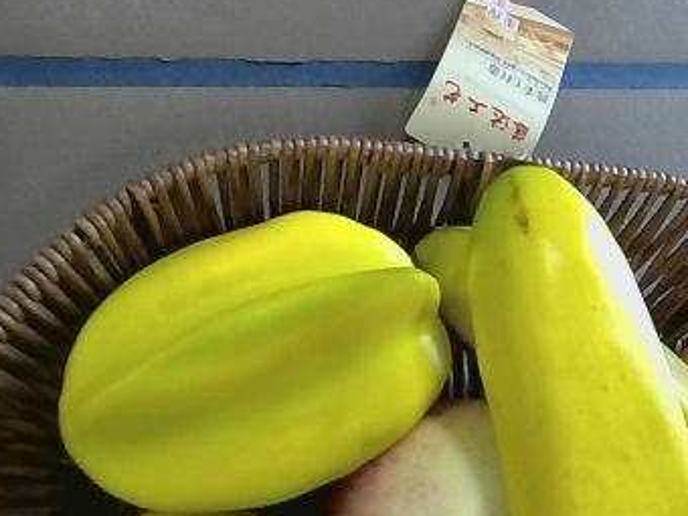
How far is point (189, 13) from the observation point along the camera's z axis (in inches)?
12.11

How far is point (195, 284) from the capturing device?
234mm

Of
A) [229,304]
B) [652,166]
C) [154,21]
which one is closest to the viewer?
[229,304]

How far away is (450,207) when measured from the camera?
284mm

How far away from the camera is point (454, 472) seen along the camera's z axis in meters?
0.23

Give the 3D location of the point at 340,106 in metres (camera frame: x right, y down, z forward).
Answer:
(-0.001, -0.052, 0.318)

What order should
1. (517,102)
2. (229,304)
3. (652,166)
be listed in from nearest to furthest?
(229,304)
(517,102)
(652,166)

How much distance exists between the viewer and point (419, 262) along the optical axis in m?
0.27

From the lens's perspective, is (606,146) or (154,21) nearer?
(154,21)

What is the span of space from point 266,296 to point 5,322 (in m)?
0.07

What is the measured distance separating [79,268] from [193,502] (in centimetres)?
6.8

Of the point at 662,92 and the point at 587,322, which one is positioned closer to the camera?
the point at 587,322

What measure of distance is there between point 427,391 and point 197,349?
2.48 inches

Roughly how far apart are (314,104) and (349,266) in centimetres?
9.2

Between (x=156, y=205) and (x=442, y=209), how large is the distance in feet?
0.29

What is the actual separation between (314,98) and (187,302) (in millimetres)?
111

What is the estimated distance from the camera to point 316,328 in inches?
8.83

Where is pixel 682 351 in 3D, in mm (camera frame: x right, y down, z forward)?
(103, 28, 297)

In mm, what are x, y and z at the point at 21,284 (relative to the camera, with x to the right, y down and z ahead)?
(-82, 7, 232)

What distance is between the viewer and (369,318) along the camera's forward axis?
0.759 feet

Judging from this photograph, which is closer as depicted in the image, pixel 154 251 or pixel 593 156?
pixel 154 251

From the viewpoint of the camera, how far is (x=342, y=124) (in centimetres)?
31.6

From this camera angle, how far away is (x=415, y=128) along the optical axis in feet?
1.04
